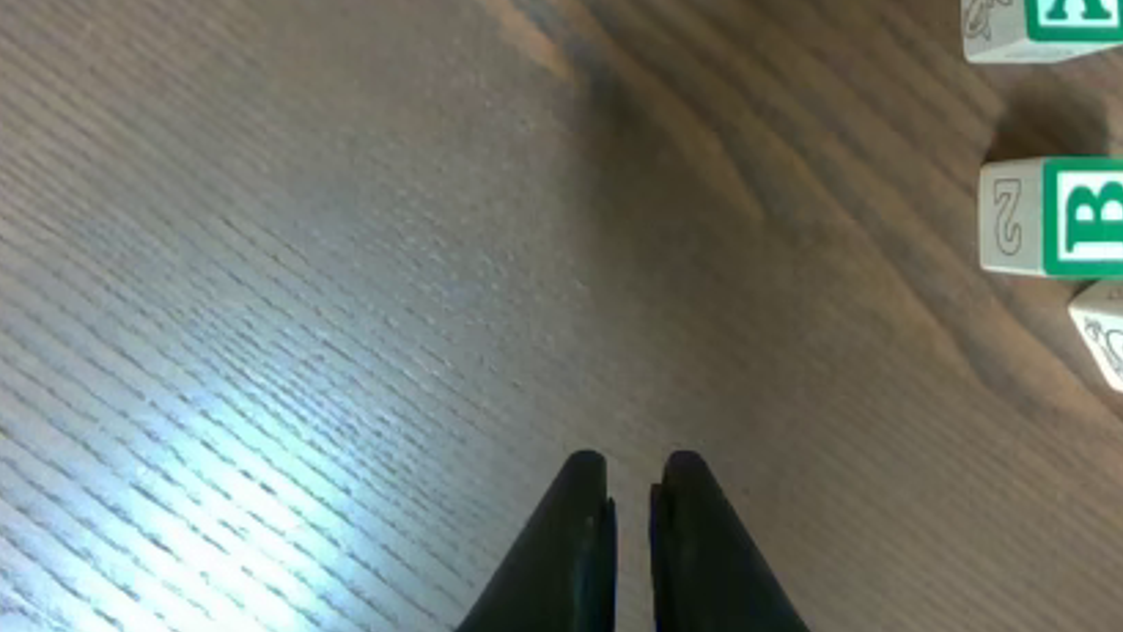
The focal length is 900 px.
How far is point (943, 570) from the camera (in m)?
0.249
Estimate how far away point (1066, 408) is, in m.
0.256
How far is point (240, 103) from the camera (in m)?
0.224
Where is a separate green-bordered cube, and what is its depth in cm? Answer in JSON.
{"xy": [1096, 196], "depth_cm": 22.6}
